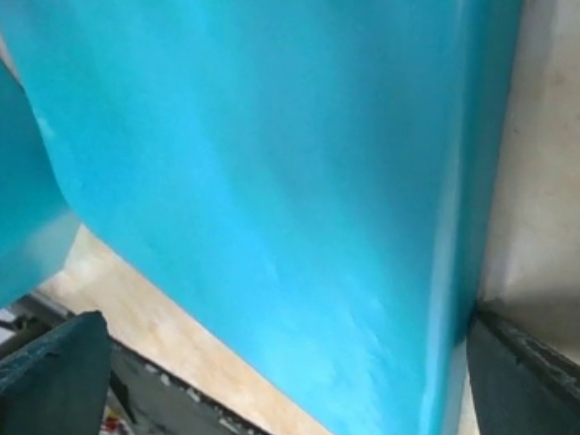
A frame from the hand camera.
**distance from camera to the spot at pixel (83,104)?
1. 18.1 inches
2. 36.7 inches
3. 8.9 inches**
3. 8.9 inches

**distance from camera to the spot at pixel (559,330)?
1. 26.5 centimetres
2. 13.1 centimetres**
2. 13.1 centimetres

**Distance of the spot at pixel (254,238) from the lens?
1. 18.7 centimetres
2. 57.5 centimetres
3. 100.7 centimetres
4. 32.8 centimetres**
1. 18.7 centimetres

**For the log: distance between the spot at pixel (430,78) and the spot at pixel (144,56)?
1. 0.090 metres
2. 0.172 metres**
1. 0.090 metres

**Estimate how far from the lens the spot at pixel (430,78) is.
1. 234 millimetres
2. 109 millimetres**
2. 109 millimetres

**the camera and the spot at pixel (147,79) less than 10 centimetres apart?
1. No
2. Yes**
1. No

